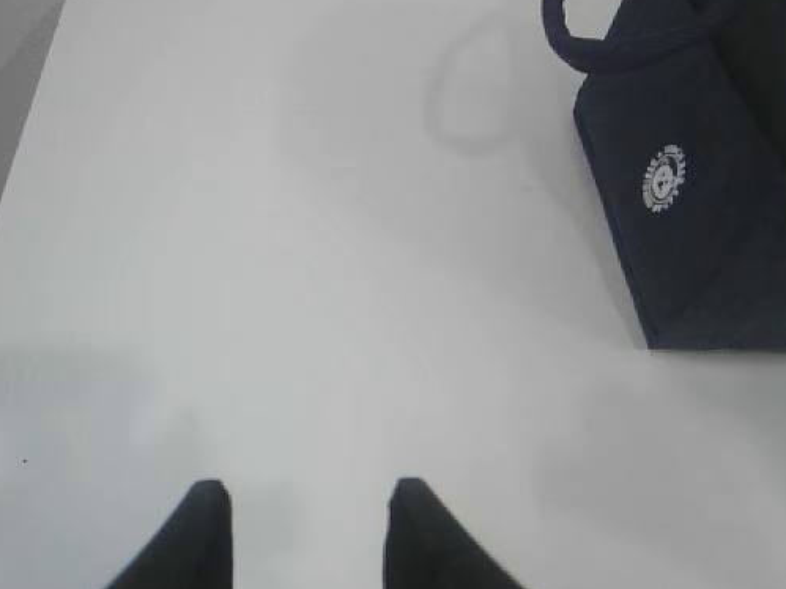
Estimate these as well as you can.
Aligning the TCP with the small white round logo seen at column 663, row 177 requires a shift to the right.
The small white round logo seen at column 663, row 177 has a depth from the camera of 35 cm.
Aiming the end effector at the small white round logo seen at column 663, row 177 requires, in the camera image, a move up.
